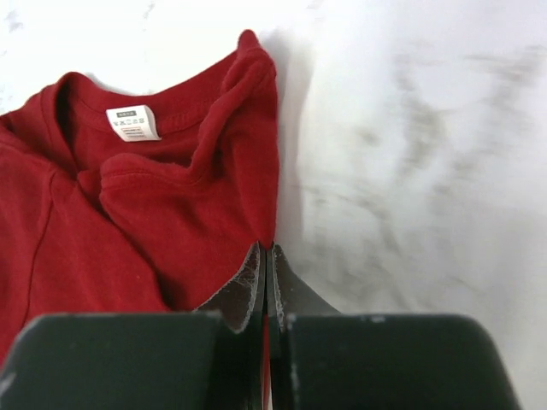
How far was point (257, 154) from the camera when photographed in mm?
156

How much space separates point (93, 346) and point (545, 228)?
13.5cm

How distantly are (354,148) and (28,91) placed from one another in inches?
10.40

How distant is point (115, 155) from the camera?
19.3 centimetres

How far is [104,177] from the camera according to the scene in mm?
195

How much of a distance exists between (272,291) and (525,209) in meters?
0.093

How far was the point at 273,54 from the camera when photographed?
16.4cm

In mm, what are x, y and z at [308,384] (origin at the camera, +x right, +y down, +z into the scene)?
(3, 16, 30)

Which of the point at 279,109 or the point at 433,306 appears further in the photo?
the point at 279,109

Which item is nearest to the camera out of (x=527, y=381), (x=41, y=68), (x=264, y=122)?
(x=527, y=381)

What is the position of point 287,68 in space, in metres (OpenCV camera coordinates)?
(0.008, -0.066, 0.160)

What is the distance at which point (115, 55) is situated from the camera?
217 millimetres

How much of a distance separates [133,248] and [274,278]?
0.382ft

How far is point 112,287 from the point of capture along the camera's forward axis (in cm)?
19.1

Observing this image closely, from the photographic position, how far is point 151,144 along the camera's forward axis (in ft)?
0.625

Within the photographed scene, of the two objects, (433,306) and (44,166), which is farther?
(44,166)

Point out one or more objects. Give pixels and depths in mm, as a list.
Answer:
- collar (171, 111): 182 mm

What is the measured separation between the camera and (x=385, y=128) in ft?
0.451
